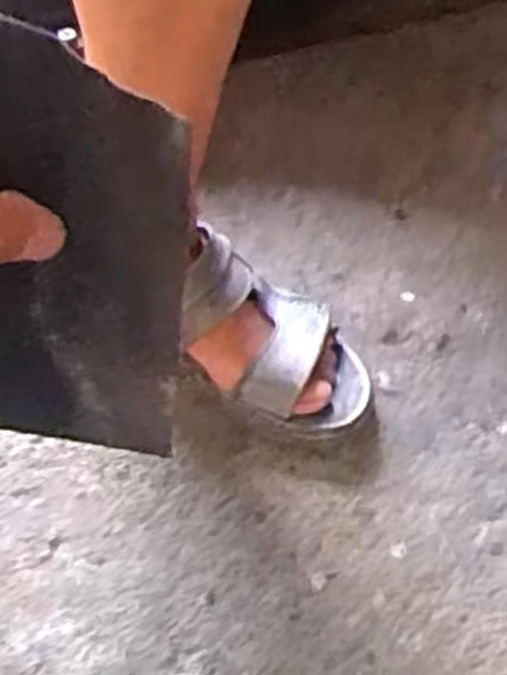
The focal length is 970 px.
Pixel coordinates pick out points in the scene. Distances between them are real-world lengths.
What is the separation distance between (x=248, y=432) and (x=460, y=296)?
0.750 feet

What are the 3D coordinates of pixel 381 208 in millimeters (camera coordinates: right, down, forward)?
(113, -113, 879)

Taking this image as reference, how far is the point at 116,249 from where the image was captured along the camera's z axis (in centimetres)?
37.7

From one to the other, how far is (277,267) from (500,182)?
0.798ft

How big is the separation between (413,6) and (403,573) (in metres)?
0.662

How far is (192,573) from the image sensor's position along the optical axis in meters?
0.636

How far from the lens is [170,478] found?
68.5 cm

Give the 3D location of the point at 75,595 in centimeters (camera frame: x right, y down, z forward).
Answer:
(-11.6, 16.8, 62.0)

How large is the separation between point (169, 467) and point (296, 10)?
563 millimetres

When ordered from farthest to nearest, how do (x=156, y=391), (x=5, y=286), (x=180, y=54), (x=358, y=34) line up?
(x=358, y=34)
(x=180, y=54)
(x=156, y=391)
(x=5, y=286)

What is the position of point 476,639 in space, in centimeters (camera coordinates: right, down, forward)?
(14.5, 19.5, 62.1)

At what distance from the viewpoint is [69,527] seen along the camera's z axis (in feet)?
2.136

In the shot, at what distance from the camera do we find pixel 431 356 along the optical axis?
77.3 cm

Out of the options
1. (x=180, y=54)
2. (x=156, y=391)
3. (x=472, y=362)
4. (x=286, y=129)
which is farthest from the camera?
(x=286, y=129)

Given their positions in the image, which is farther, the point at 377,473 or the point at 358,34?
the point at 358,34

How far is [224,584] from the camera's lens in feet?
2.080

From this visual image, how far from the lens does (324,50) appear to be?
1.029 metres

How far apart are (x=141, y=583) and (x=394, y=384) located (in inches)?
10.06

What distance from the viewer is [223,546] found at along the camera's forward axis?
0.652m

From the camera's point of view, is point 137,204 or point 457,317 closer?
point 137,204

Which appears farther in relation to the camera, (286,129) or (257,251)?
(286,129)

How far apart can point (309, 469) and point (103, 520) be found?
152mm

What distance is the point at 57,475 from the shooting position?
678 mm
